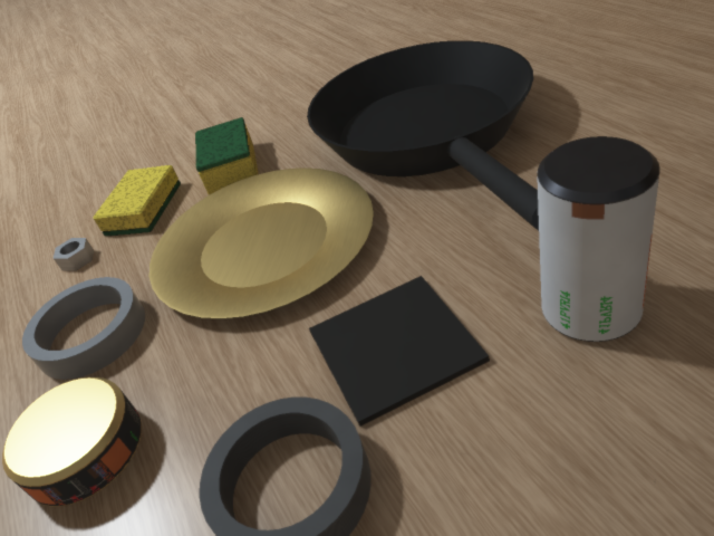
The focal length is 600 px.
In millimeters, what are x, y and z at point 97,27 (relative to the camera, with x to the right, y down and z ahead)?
(-557, -517, 1300)

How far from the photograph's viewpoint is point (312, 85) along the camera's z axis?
32.32 inches

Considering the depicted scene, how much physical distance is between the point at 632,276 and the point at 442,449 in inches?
6.13

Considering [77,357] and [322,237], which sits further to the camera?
[322,237]

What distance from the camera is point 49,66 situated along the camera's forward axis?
45.77 inches

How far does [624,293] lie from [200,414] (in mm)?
298

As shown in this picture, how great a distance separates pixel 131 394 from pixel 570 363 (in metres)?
0.32

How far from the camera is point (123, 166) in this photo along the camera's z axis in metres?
0.76

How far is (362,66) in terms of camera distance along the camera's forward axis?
72.6cm

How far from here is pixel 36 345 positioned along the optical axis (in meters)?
0.50

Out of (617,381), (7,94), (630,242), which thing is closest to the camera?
(630,242)

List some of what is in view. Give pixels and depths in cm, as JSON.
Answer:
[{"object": "can", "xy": [73, 441], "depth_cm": 39.5}, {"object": "sponge", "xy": [224, 154], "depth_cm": 64.5}, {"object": "tile", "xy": [395, 348], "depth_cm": 43.2}, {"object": "plate", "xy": [261, 242], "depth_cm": 56.8}]

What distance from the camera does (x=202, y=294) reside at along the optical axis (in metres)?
0.52

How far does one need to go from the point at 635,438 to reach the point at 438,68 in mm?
510

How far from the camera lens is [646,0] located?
0.79 m

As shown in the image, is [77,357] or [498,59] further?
[498,59]

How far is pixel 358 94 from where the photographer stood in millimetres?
725

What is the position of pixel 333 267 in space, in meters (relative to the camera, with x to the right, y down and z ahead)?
(-0.020, 0.000, 0.503)
